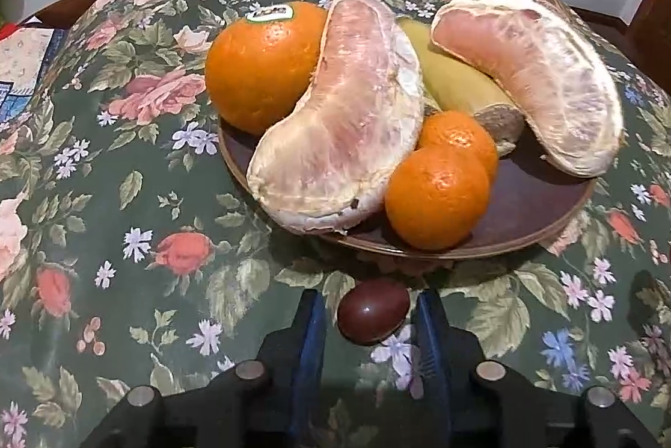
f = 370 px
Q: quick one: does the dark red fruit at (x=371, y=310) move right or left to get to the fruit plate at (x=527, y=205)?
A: right
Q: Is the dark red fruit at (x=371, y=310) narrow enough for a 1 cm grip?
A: no
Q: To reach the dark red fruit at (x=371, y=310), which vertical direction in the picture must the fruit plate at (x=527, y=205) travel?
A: down
